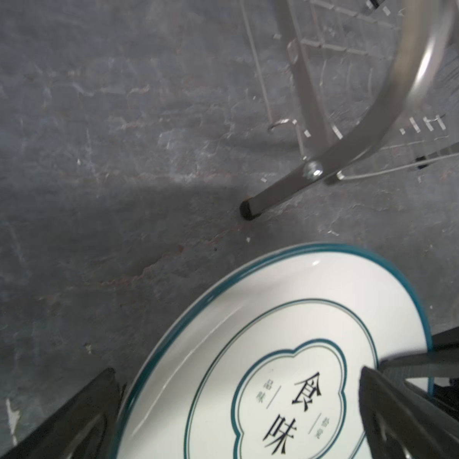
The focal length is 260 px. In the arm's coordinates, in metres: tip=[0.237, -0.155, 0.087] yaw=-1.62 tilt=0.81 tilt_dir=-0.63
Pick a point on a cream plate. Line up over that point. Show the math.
Cream plate: pixel (246, 384)
Where the gripper would land: (206, 360)
Gap right in the image: about 0.028 m
Gap up in the image: about -0.017 m
Image right, in the arm's axes = (cos(yaw), sin(yaw)) = (cos(-1.62), sin(-1.62)) = (-0.049, -0.999)
Image up, in the arm's axes = (-sin(yaw), cos(yaw)) = (0.999, -0.049)
Move = gap right * image right + gap up * image up = 0.028 * (-0.049, -0.999) + (-0.017) * (0.999, -0.049) = (-0.018, -0.027) m
Target = tip + move = (0.237, -0.155) + (-0.018, -0.027) = (0.219, -0.182) m
Length of the move = sqrt((-0.018)^2 + (-0.027)^2) = 0.032 m
Lined up before the move (within 0.02 m)? 0.032 >= 0.02, so no
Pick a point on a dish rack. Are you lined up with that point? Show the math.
Dish rack: pixel (333, 50)
Where the gripper would land: (206, 360)
Gap right in the image: about 0.178 m
Gap up in the image: about 0.288 m
Image right, in the arm's axes = (cos(yaw), sin(yaw)) = (cos(-1.62), sin(-1.62)) = (-0.049, -0.999)
Image up, in the arm's axes = (-sin(yaw), cos(yaw)) = (0.999, -0.049)
Move = gap right * image right + gap up * image up = 0.178 * (-0.049, -0.999) + 0.288 * (0.999, -0.049) = (0.279, -0.192) m
Target = tip + move = (0.237, -0.155) + (0.279, -0.192) = (0.516, -0.347) m
Length of the move = sqrt(0.279^2 + (-0.192)^2) = 0.339 m
Lined up (within 0.02 m)? 0.339 >= 0.02, so no
